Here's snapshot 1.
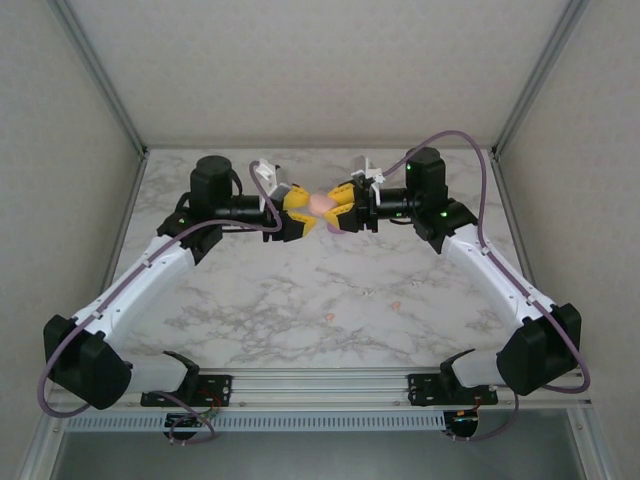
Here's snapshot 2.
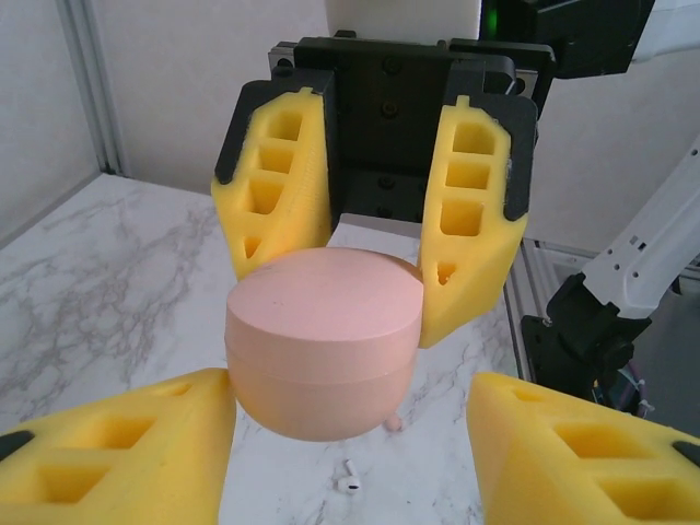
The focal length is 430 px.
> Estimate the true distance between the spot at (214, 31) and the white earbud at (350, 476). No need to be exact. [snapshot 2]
Straight line: 64 centimetres.
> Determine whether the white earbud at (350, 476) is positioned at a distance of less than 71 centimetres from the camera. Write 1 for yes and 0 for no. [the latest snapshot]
1
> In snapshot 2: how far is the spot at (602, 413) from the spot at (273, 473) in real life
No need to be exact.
The distance is about 39 centimetres.
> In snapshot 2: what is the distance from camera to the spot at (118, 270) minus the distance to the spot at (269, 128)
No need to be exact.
Just about 45 centimetres.
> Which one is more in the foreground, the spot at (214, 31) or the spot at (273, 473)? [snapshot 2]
The nearer one is the spot at (273, 473).
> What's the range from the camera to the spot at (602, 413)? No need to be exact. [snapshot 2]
Roughly 7 centimetres.
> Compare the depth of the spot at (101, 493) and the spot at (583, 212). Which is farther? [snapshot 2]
The spot at (583, 212) sits farther back.
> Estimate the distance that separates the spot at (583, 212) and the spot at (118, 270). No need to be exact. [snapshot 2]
Looks like 75 centimetres.
